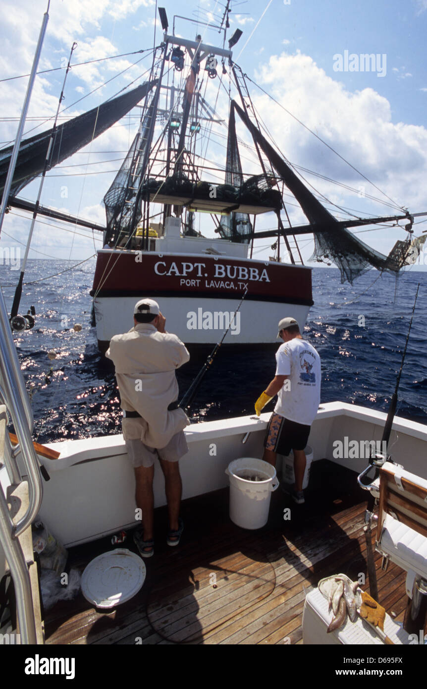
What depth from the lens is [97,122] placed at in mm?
10398

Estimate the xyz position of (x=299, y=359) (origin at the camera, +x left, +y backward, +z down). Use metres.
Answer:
(-0.82, -3.15, 0.14)

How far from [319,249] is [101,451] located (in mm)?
9784

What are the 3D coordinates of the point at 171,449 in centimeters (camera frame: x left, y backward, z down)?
(34, -267, 84)

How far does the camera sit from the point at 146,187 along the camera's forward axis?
9227mm

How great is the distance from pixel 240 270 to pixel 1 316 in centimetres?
806

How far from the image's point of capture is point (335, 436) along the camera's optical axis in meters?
4.22

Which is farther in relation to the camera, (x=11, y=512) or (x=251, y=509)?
(x=251, y=509)

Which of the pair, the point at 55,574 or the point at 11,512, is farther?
the point at 55,574

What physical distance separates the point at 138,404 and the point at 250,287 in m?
7.02

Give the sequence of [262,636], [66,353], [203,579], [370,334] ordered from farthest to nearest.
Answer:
[370,334]
[66,353]
[203,579]
[262,636]

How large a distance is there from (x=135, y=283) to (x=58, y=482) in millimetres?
6201

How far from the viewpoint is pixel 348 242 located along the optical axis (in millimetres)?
10141

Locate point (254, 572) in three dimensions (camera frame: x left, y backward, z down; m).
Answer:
(-0.32, -2.59, 1.78)

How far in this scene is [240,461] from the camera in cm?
328

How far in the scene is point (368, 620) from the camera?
5.27ft

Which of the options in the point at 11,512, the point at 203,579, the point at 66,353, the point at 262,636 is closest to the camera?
the point at 11,512

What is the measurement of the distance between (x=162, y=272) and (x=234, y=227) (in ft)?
15.8

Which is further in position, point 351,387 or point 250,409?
point 351,387

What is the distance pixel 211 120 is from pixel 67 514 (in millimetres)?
14828

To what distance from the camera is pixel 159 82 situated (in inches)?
412

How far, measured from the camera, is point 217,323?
9227 mm

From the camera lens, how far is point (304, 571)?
2.62 metres
